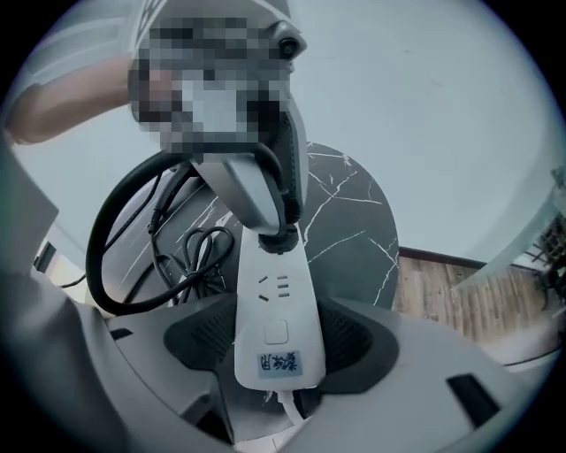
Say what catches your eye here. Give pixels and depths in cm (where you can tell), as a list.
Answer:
- white power strip [275, 327]: 7.0 cm
- thinner coiled black cable [190, 257]

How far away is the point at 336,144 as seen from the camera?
1.472 ft

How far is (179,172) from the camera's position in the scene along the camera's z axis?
8.33 inches

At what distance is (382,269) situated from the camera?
10.0 centimetres

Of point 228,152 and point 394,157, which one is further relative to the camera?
point 394,157

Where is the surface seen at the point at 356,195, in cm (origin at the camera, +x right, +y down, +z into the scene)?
(10.6, -4.9, 17.2)

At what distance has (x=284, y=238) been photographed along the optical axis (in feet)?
0.327

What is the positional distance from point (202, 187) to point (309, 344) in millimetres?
304

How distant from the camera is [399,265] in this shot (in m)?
0.097

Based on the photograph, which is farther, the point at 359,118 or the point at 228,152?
the point at 359,118

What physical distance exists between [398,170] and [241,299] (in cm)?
68.8

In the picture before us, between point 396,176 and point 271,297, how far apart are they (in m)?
0.682

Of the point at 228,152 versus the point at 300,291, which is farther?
the point at 300,291

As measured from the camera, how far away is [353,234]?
13.1 centimetres

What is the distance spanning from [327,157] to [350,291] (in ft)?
0.915

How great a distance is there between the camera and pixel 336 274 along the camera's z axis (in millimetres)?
107

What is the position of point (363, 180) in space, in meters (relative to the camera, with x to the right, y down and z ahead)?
(0.136, -0.080, 0.194)

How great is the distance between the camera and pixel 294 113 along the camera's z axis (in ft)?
0.275
